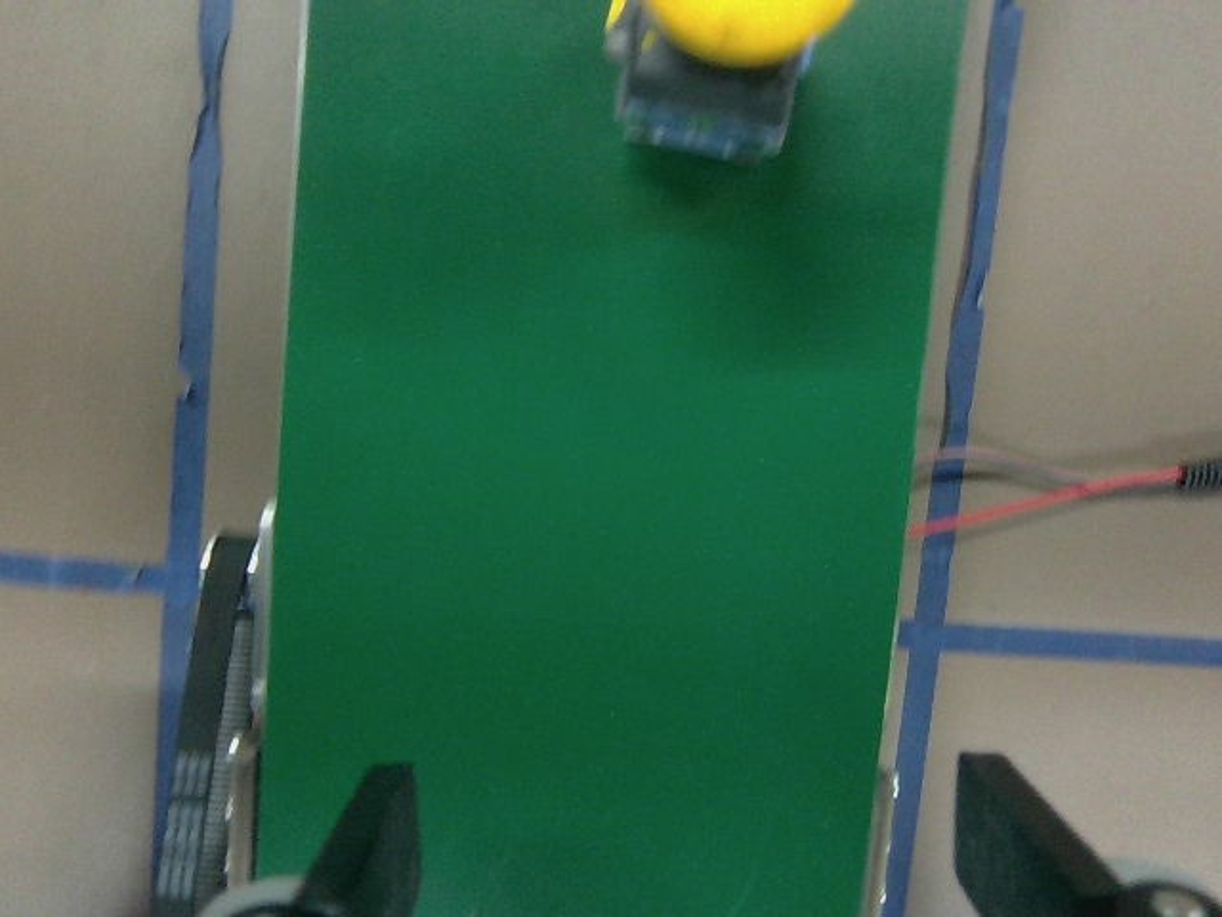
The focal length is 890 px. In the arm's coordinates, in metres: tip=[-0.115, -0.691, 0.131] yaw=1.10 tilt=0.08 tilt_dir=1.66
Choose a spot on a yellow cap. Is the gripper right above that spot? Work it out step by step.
Yellow cap: pixel (732, 33)
Spot straight below the gripper: (650, 686)
Offset right in the image ≈ 0.009 m
Offset up in the image ≈ 0.127 m
Image right, in the arm's axes = (cos(yaw), sin(yaw)) = (cos(1.10), sin(1.10)) = (0.454, 0.891)
Image up, in the arm's axes = (-sin(yaw), cos(yaw)) = (-0.891, 0.454)
Move = offset right × image right + offset up × image up = 0.009 × (0.454, 0.891) + 0.127 × (-0.891, 0.454) = (-0.109, 0.066) m
Target = tip + move = (-0.115, -0.691) + (-0.109, 0.066) = (-0.224, -0.625) m
Distance to move = √((-0.109)² + 0.066²) = 0.127 m
Lined up (within 0.02 m)? 0.127 ≥ 0.02, so no
